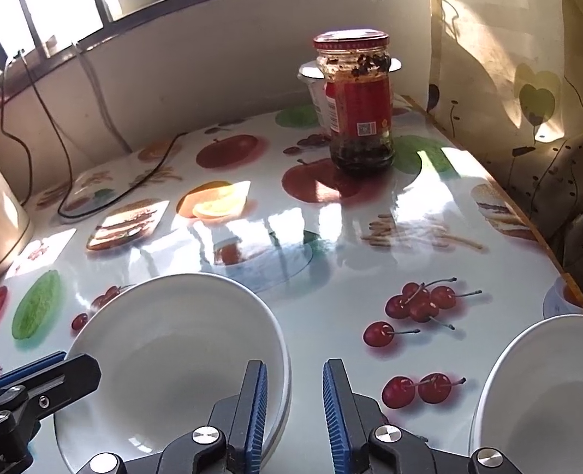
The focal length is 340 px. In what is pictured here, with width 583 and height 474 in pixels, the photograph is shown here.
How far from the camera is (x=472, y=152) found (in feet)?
1.335

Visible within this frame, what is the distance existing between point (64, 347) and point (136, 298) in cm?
15.0

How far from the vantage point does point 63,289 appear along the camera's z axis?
0.281 metres

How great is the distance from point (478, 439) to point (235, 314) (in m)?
0.111

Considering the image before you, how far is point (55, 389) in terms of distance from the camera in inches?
3.99

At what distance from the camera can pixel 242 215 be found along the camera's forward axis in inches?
11.96

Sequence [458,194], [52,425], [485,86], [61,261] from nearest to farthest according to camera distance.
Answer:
1. [52,425]
2. [458,194]
3. [61,261]
4. [485,86]

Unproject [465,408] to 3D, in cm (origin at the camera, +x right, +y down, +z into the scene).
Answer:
(9.4, 8.8, 14.4)

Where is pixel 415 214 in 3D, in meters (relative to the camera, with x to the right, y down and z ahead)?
(0.102, -0.021, 0.265)

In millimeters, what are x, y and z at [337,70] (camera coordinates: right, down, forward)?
(38, -140, 255)

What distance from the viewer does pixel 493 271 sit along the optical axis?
20.6 cm

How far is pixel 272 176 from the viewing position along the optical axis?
348 mm

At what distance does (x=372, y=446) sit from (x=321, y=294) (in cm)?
15.4

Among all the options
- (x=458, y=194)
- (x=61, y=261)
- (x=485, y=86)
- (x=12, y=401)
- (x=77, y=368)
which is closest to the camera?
(x=12, y=401)

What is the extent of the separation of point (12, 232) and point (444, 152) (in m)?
0.560

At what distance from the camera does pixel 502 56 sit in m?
0.308

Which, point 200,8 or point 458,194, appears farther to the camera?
point 200,8

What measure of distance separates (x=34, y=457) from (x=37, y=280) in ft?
0.701

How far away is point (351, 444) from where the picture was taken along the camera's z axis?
6.8 centimetres

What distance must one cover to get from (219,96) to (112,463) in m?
0.529

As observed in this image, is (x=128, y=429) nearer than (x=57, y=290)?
Yes

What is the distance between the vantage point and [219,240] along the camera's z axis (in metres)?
0.285

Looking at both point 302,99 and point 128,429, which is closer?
point 128,429
